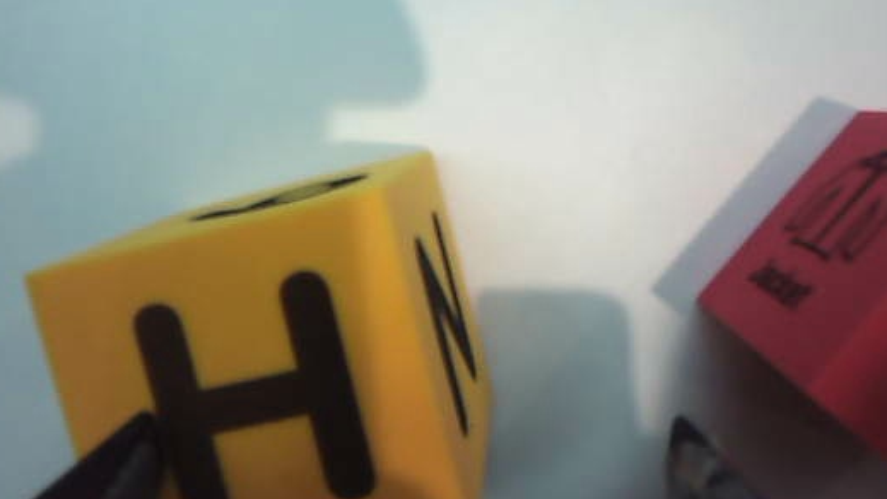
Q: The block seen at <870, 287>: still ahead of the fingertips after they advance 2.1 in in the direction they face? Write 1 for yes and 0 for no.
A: 0
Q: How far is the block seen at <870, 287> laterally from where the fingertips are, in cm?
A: That's 6.5 cm to the right.
